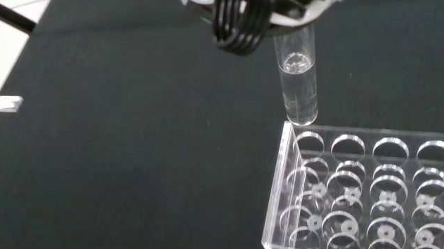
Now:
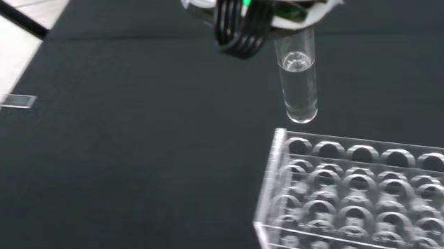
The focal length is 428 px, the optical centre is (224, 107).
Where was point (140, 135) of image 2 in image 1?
[132, 136]
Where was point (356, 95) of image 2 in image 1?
[379, 78]
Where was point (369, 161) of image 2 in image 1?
[399, 156]
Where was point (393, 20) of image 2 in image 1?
out of view
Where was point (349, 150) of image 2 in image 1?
[371, 145]
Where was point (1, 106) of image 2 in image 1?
out of view
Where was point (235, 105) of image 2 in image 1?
[238, 97]
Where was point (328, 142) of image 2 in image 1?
[346, 136]
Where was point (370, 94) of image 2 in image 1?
[396, 75]
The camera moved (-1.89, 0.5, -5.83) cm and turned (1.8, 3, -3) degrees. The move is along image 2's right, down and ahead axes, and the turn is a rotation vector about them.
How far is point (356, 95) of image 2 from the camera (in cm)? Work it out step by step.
Match in image 1: (379, 78)
Lens distortion: small
Without the rotation = (379, 78) rotated by (-1.8, -3, 3) degrees = (355, 99)
Parallax in y = 99 - 95 = 4 px, too small to triangulate
Depth ≈ 43.5 cm
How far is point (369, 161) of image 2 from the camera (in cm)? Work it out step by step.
Match in image 1: (399, 156)
Lens distortion: small
Without the rotation = (399, 156) rotated by (-1.8, -3, 3) degrees = (371, 177)
Parallax in y = 177 - 161 = 16 px
Pixels from centre = 177 - 107 = 70 px
Depth = (focal length · move down - pixels from centre · move ahead) / parallax = (428 · 0.5 - 70 · (-5.83)) / 16 = (214 - (-408.1)) / 16 = 622.1 / 16 = 38.9 cm
